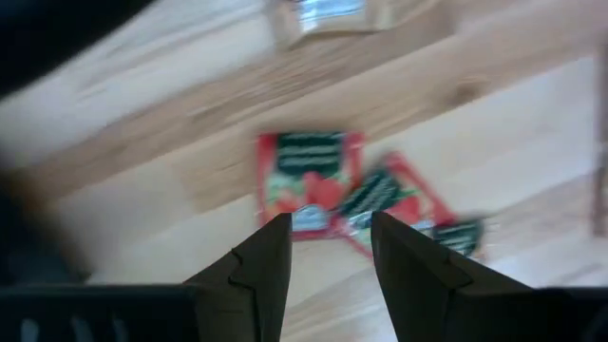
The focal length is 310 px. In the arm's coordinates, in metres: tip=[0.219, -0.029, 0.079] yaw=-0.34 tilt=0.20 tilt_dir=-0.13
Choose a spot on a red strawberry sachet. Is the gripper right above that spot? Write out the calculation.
Red strawberry sachet: pixel (309, 161)
Where the gripper would land: (294, 161)
Error right in the picture ~ 0.010 m
Error up in the picture ~ -0.001 m
Picture right, in the arm's axes = (cos(yaw), sin(yaw)) = (cos(-0.34), sin(-0.34)) = (0.943, -0.333)
Picture up, in the arm's axes = (-sin(yaw), cos(yaw)) = (0.333, 0.943)
Move = error right * picture right + error up * picture up = 0.010 * (0.943, -0.333) + (-0.001) * (0.333, 0.943) = (0.009, -0.004) m
Goal = tip + move = (0.219, -0.029) + (0.009, -0.004) = (0.228, -0.033) m
Distance to move = sqrt(0.009**2 + (-0.004)**2) = 0.010 m
Lined up (within 0.02 m)? 0.010 < 0.02, so yes
